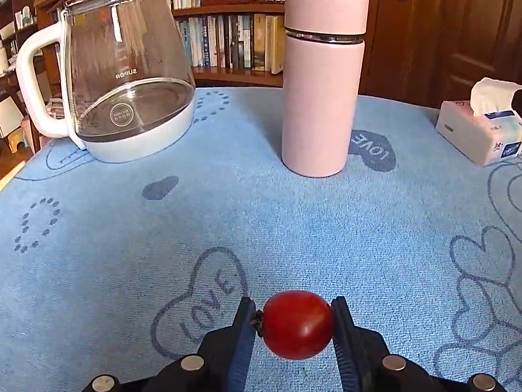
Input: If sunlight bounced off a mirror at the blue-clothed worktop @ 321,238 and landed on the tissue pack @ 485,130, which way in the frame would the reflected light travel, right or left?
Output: right
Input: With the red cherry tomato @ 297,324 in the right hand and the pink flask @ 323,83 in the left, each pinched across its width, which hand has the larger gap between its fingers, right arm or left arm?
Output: left arm
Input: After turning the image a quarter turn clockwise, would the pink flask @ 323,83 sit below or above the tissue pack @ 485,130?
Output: above
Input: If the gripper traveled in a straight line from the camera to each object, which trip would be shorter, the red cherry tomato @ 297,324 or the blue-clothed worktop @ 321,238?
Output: the red cherry tomato
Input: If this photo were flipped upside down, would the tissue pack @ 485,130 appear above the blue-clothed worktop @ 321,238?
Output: no
